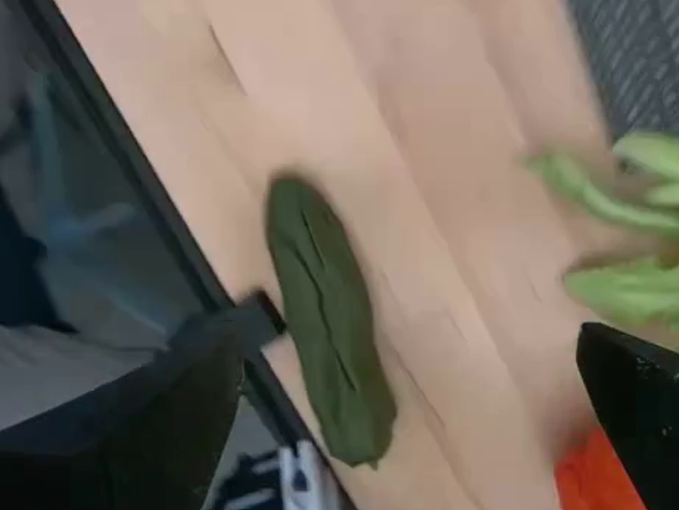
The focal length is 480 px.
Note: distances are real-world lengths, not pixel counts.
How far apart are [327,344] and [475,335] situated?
66mm

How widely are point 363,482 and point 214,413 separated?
0.18 meters

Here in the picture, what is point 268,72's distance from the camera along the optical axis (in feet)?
0.65

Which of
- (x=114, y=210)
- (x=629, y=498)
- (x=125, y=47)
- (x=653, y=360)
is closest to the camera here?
(x=653, y=360)

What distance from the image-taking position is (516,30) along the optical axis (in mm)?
173

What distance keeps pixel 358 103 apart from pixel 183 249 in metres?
0.11

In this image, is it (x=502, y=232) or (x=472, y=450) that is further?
(x=472, y=450)

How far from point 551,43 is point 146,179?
0.18 meters

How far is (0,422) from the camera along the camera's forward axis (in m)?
0.30

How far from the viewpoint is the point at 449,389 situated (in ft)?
0.72

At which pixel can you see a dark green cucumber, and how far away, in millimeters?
(330,336), 201 millimeters

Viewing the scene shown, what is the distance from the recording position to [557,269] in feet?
0.64

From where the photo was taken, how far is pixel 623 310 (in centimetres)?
18.8

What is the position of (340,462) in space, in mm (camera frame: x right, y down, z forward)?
(1, 107, 245)

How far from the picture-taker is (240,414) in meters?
0.25

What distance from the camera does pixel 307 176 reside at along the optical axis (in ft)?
0.68

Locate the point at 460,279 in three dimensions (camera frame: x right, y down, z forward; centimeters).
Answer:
(5.3, 1.1, 20.5)

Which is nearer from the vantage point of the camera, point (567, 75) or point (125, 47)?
point (567, 75)
